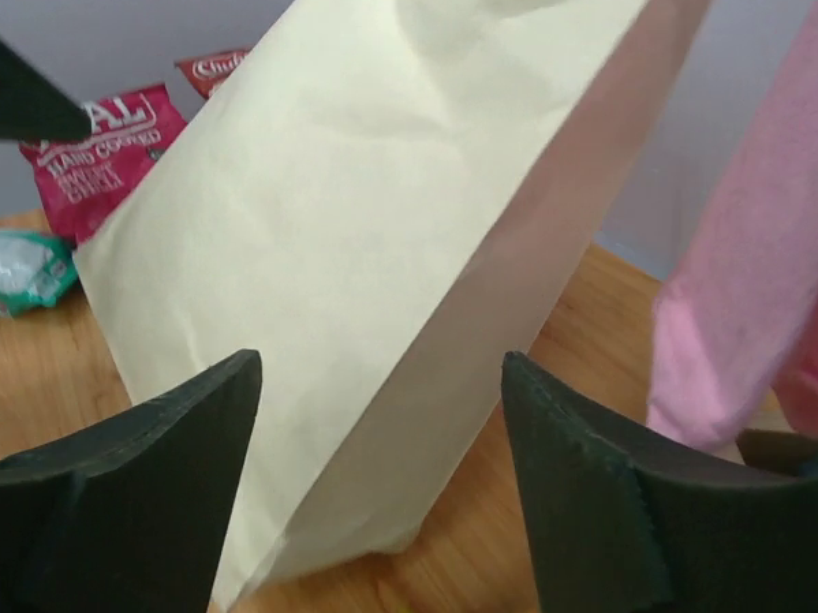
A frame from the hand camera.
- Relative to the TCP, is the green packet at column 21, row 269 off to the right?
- no
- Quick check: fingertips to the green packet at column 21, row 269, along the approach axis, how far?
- 213mm
